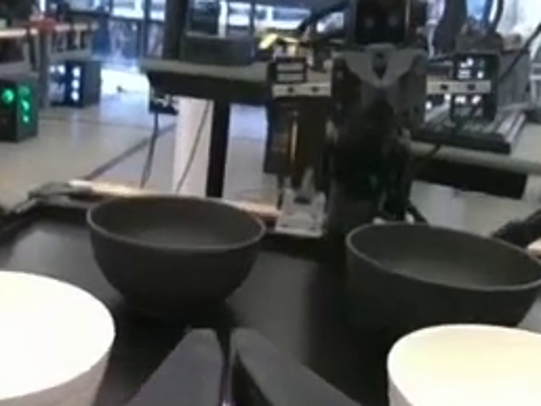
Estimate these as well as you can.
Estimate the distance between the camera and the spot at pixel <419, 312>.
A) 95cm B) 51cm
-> B) 51cm
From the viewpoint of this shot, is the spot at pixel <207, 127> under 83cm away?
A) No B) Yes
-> A) No
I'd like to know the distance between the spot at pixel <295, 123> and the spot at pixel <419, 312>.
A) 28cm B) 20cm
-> B) 20cm
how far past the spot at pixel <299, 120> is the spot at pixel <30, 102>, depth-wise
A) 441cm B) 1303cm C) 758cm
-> A) 441cm
